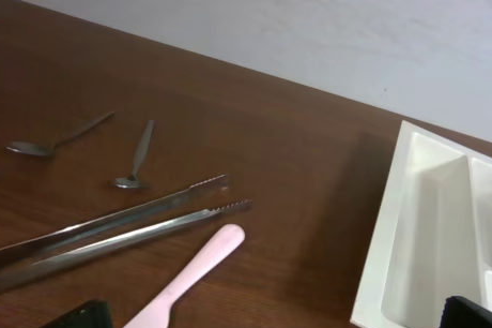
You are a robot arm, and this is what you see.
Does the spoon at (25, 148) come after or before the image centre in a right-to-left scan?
after
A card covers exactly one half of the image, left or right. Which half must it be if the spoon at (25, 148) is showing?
right
